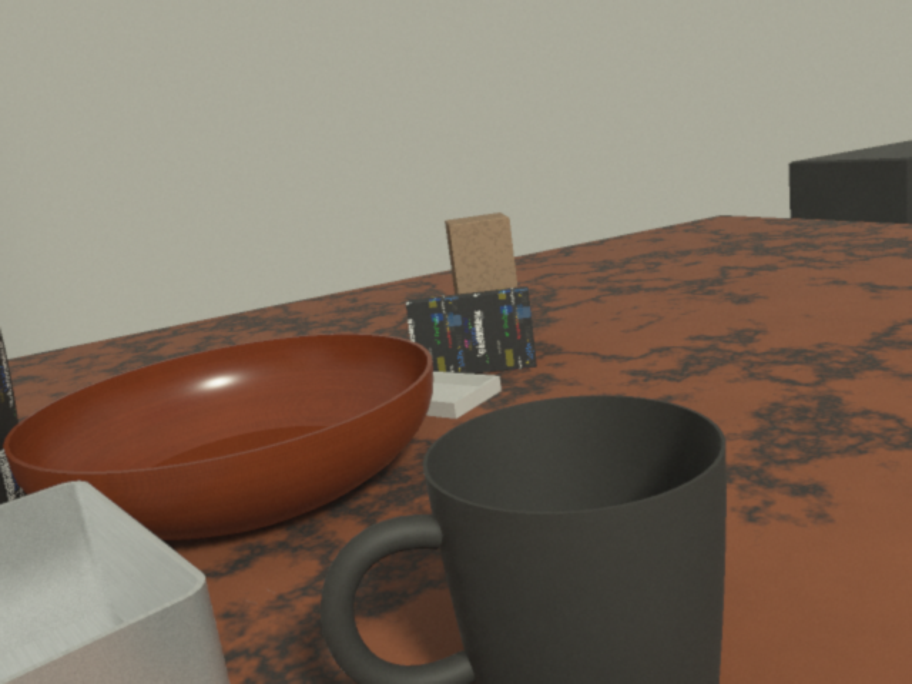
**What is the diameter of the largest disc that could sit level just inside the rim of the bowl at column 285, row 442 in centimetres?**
23 cm.

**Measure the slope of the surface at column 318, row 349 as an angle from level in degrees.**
83°.

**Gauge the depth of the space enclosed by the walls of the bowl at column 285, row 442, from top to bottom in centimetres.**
5 cm.

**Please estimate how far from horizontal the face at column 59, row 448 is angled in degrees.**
62°.

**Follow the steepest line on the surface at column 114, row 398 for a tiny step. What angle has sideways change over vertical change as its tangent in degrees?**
11°.

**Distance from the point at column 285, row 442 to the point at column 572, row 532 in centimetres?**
19 cm.

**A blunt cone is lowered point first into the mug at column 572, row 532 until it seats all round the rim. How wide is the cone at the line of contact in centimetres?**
9 cm.

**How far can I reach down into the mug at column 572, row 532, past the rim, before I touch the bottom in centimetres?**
8 cm.

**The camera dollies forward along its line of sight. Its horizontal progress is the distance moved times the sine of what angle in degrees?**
76°.

